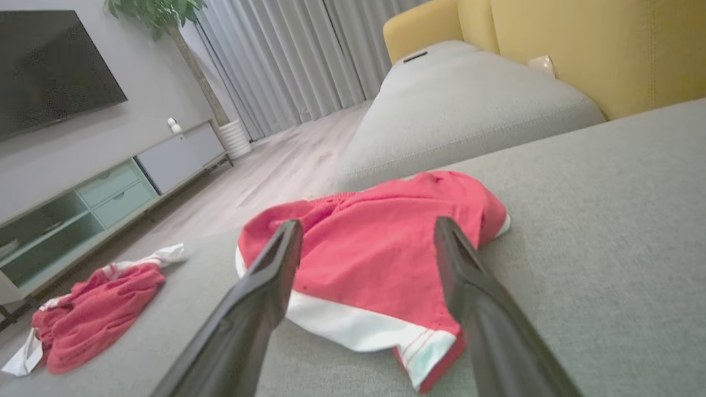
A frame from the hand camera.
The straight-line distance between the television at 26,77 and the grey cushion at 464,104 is 269.3 centimeters.
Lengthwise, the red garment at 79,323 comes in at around 16.8 centimeters.
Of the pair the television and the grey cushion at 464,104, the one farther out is the television.
